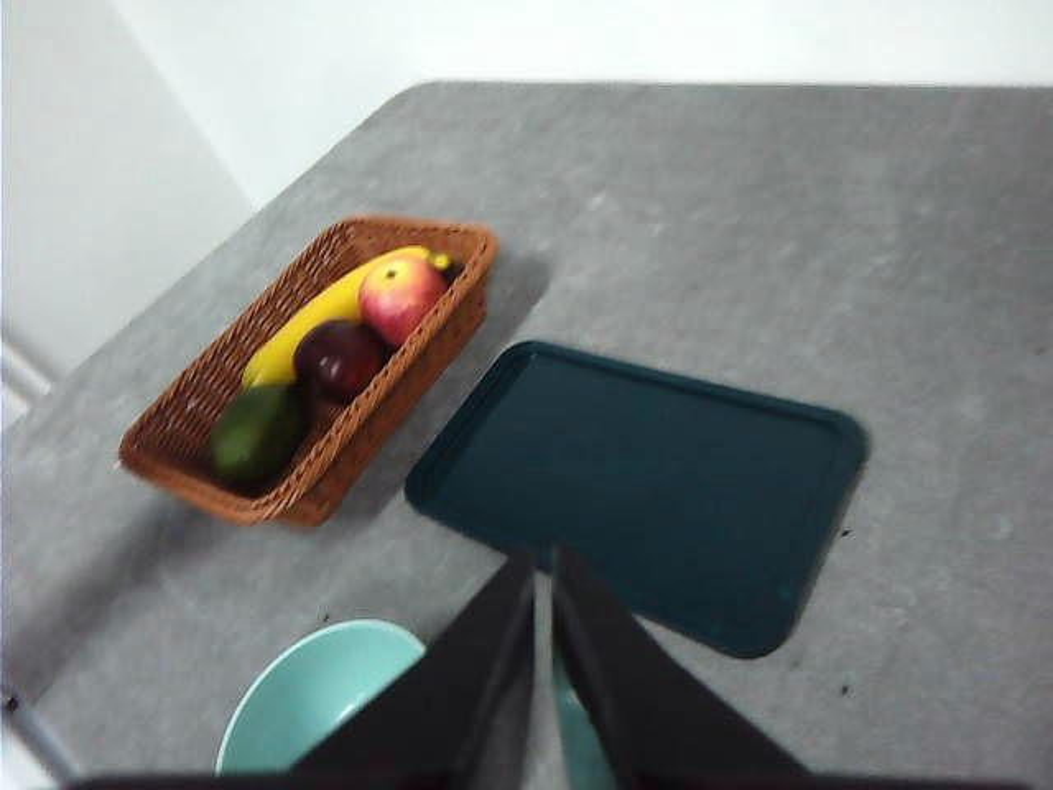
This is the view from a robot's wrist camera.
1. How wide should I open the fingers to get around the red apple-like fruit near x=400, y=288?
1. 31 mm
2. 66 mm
2.
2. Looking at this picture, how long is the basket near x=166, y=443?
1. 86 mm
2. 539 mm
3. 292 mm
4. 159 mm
3.
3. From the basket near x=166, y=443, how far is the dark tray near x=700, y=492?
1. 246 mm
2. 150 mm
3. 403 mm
3.
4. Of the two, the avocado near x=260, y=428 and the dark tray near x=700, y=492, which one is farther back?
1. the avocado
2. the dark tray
1.
